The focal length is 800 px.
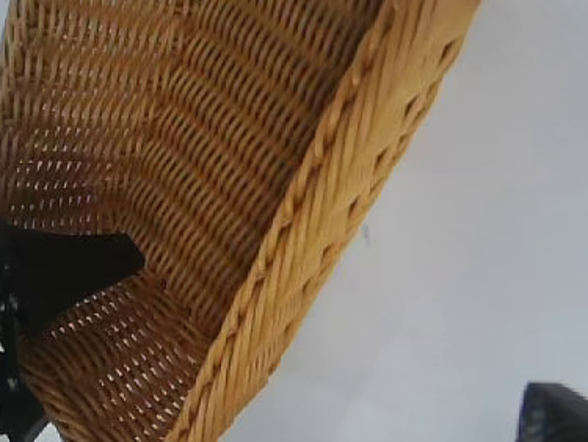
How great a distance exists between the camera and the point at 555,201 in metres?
0.277

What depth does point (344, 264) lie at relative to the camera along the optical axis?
341 millimetres

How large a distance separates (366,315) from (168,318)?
0.362 feet

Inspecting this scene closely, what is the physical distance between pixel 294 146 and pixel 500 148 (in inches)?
3.64

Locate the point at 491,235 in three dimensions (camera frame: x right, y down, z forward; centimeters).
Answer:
(7.2, 0.6, 29.4)

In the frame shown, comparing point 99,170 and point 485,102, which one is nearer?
point 485,102

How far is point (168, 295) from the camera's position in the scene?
0.405m

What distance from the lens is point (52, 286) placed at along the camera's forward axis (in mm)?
348

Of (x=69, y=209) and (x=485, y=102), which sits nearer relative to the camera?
(x=485, y=102)

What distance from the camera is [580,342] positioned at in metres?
0.278

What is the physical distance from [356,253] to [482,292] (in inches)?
2.27

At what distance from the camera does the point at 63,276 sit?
1.159ft

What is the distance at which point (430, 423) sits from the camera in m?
0.323

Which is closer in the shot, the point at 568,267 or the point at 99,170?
the point at 568,267

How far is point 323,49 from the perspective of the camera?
0.327 meters

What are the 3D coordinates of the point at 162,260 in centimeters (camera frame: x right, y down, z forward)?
(-6.7, 2.1, 40.6)

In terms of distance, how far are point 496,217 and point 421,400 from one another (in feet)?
0.275

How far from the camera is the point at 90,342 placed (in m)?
0.368

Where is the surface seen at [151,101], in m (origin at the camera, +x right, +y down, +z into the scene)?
(-0.071, -0.060, 0.394)

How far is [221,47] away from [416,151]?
111mm

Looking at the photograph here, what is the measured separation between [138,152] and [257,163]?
0.261 ft
